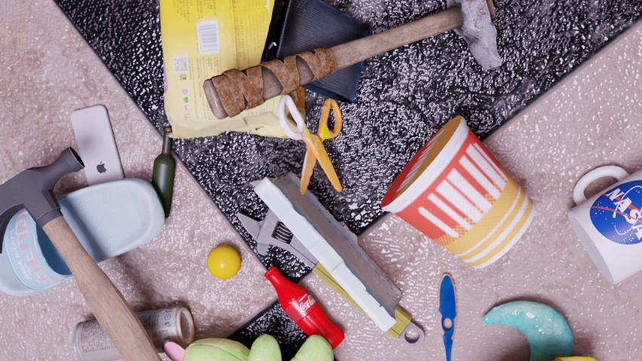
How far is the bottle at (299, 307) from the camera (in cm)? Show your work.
Opposite edges: (268, 269), (336, 346)
Physical size ≈ 12.1 cm
Size in pixels = √((336 − 268)² + (346 − 269)²) = 103 px
Focal length ≈ 690 px
Depth = focal length × physical size ÷ size in pixels = 690 × 12.1 ÷ 103 = 81.1 cm
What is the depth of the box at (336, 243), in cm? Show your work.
Opposite edges: (262, 178), (395, 323)
Physical size ≈ 21.2 cm
Size in pixels = √((395 − 262)² + (323 − 178)²) = 197 px
Depth = focal length × physical size ÷ size in pixels = 690 × 21.2 ÷ 197 = 74.3 cm
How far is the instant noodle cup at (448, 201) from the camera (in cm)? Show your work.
Opposite edges: (414, 155), (516, 243)
Physical size ≈ 14.3 cm
Size in pixels = √((516 − 414)² + (243 − 155)²) = 135 px
Depth = focal length × physical size ÷ size in pixels = 690 × 14.3 ÷ 135 = 73.1 cm
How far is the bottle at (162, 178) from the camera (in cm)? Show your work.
Opposite edges: (170, 127), (166, 217)
Physical size ≈ 10.5 cm
Size in pixels = √((170 − 166)² + (217 − 127)²) = 90 px
Depth = focal length × physical size ÷ size in pixels = 690 × 10.5 ÷ 90 = 80.5 cm
